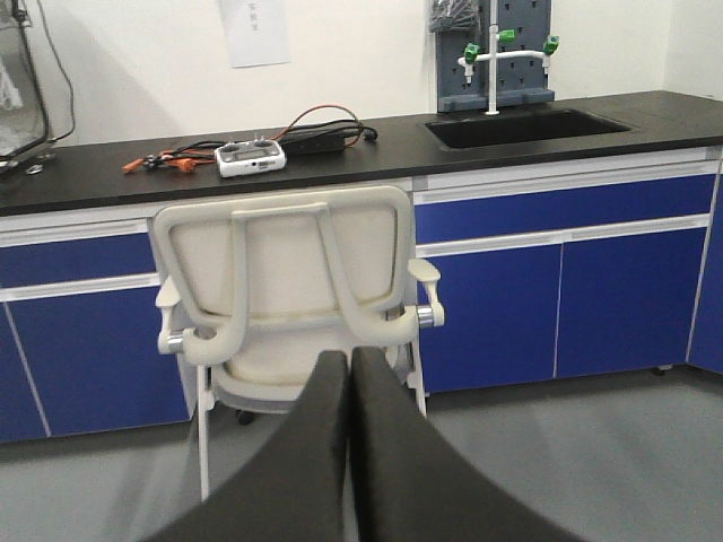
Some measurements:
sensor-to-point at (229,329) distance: 0.99 metres.
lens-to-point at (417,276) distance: 1.17 metres.
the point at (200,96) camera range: 1.96 metres.
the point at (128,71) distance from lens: 1.91 metres.
